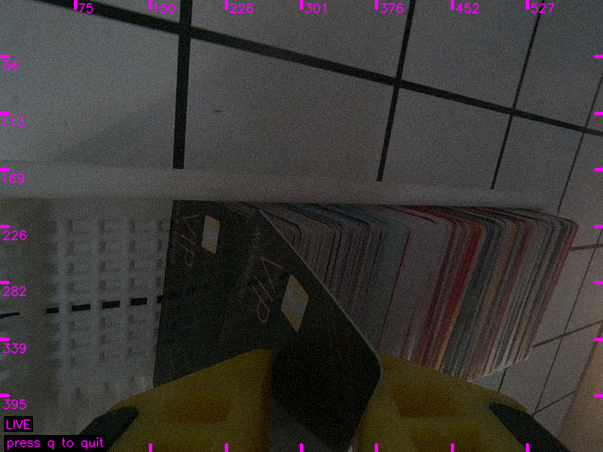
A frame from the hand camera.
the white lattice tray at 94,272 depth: 132 millimetres
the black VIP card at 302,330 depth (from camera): 80 millimetres
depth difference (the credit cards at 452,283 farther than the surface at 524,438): 97 millimetres
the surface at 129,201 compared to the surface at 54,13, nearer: the surface at 54,13
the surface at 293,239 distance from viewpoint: 100 millimetres
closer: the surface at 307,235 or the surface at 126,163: the surface at 307,235
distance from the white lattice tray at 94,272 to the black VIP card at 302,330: 91 millimetres
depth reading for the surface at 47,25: 106 millimetres
